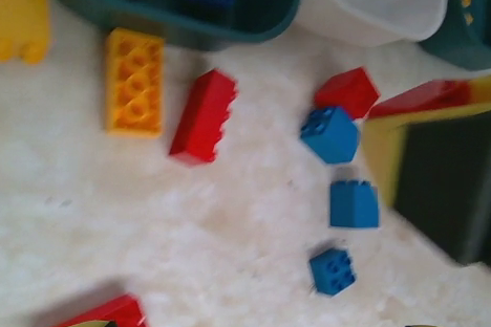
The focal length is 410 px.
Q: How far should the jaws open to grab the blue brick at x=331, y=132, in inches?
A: Roughly 2.0 in.
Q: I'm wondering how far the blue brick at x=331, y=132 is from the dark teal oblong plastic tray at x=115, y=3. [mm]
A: Roughly 189 mm.
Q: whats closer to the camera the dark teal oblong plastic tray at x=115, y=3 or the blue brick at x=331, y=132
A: The dark teal oblong plastic tray.
